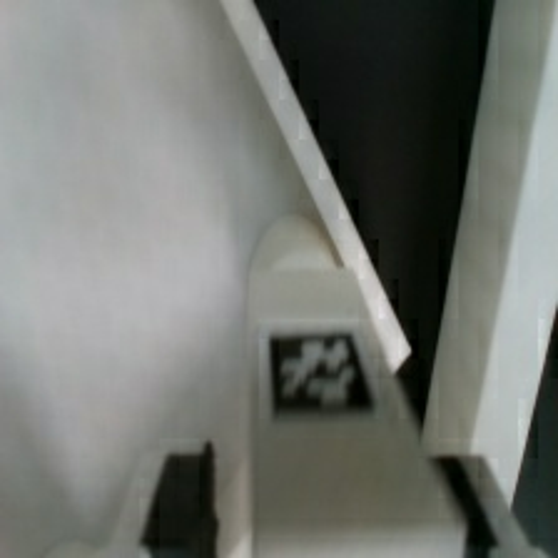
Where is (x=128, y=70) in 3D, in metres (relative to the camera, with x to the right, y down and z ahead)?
(-0.051, -0.038, 0.130)

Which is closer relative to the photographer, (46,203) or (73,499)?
(46,203)

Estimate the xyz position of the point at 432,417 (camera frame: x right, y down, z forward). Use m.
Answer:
(0.062, 0.033, 0.164)

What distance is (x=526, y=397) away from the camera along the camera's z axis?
0.137m

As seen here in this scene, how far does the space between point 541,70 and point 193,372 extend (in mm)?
129

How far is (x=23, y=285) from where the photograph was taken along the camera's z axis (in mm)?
140

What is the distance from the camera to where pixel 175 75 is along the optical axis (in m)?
0.132

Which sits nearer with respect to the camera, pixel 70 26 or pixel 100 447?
pixel 70 26

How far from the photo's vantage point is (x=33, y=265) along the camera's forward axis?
0.456 ft

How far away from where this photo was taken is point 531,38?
0.121 metres

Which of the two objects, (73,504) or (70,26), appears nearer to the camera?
(70,26)

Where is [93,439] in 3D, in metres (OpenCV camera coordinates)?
(-0.073, 0.036, 0.153)

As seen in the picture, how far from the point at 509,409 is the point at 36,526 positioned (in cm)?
18.2

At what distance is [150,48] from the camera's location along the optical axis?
0.425ft

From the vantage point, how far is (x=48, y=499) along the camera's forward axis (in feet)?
0.513

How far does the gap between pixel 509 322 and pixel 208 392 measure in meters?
0.108

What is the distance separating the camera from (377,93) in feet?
0.463

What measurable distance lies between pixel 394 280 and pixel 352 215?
0.024m

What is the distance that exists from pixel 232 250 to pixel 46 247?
0.065 meters

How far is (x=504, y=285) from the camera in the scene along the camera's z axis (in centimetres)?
12.9

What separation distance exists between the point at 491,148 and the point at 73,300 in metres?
0.151
